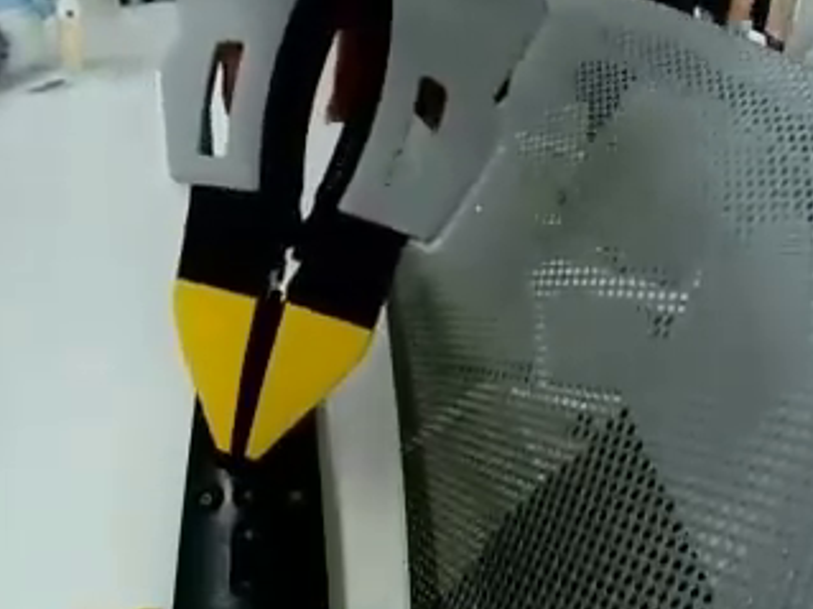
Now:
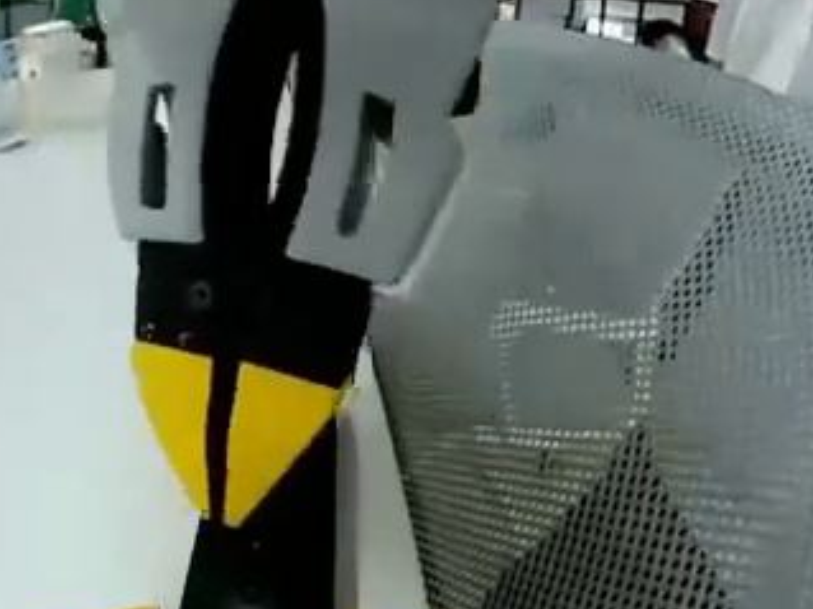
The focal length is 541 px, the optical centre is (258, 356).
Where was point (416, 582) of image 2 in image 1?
[405, 576]
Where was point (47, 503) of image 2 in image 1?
[52, 460]
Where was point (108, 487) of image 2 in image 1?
[112, 447]
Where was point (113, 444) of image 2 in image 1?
[121, 402]
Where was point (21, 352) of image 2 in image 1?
[40, 303]
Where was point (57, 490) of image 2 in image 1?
[63, 447]
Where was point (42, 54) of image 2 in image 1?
out of view
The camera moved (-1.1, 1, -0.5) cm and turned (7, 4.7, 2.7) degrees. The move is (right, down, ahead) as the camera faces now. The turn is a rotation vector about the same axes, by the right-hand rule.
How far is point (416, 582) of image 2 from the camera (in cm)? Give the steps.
In image 1: (405, 576)
Lens distortion: too large to triangulate
Estimated depth ~ 13.7 cm
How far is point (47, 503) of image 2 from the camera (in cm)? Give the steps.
In image 1: (52, 460)
Lens distortion: too large to triangulate
Estimated depth ~ 16.0 cm
